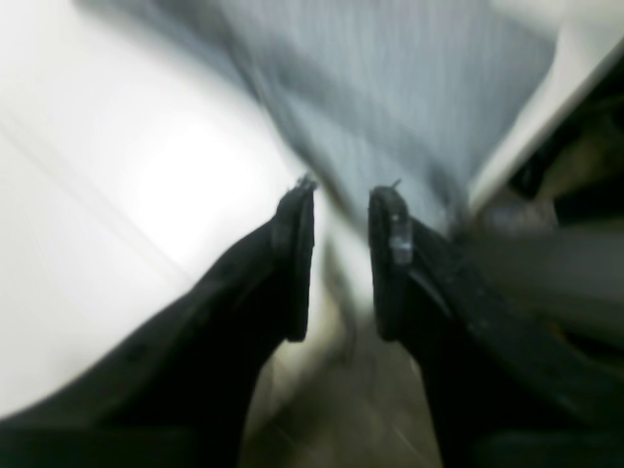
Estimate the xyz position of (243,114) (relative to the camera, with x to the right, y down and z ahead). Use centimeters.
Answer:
(-3.6, -6.4, 19.3)

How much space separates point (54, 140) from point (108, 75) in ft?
0.134

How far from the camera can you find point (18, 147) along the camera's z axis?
177mm

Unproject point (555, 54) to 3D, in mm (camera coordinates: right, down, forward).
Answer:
(167, -123, 227)

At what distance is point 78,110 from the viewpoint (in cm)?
18.2

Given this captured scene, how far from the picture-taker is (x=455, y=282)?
0.072 m

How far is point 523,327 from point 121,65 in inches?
8.14

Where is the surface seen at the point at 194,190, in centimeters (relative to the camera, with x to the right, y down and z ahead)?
(-6.0, -2.2, 18.9)

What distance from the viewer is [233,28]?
0.630ft

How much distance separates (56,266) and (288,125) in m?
0.134

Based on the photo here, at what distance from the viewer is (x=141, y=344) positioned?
6.3cm

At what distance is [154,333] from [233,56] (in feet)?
0.557

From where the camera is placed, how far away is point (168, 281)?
0.608 feet

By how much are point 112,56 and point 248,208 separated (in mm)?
98

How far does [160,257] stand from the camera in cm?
18.5

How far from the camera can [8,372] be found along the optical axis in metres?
0.175

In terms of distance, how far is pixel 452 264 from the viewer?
78 mm

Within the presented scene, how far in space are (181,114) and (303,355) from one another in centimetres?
14.6
